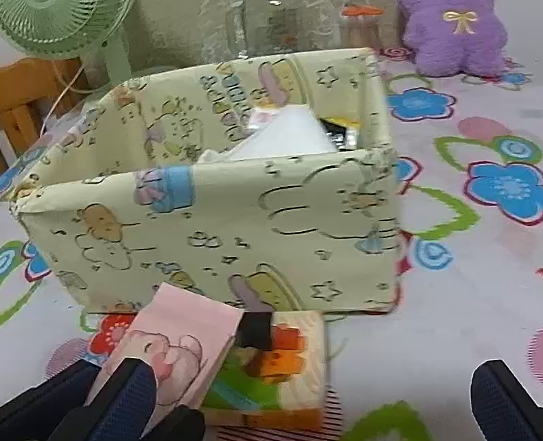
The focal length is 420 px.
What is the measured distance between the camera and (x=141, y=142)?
0.32 m

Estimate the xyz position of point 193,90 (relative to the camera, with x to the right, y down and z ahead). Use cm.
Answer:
(-5.9, -9.7, 30.1)

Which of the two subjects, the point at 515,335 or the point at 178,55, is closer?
the point at 515,335

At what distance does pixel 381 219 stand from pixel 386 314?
66mm

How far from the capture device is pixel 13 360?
235 millimetres

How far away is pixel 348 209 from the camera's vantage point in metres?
0.17

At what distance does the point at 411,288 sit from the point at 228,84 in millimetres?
190

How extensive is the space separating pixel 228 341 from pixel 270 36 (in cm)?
44.6

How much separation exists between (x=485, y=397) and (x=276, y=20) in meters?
0.49

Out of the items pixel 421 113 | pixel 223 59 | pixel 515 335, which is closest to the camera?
pixel 515 335

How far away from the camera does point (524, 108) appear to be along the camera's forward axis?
38.5 centimetres

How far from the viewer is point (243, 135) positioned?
0.32 metres

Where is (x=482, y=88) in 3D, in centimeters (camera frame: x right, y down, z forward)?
(24.4, -15.9, 43.5)

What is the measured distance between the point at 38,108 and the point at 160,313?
0.78 metres

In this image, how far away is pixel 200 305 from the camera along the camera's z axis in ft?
0.49

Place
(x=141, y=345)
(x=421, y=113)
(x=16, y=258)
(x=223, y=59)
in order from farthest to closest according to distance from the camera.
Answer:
(x=223, y=59)
(x=421, y=113)
(x=16, y=258)
(x=141, y=345)

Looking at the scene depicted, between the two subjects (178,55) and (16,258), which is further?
(178,55)

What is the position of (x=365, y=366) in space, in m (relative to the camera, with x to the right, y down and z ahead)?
(0.045, 0.071, 0.193)

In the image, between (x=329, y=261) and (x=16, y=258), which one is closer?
(x=329, y=261)

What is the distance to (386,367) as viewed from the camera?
190mm

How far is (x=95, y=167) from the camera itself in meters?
0.27

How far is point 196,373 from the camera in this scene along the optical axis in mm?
129

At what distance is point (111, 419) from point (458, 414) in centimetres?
14.9
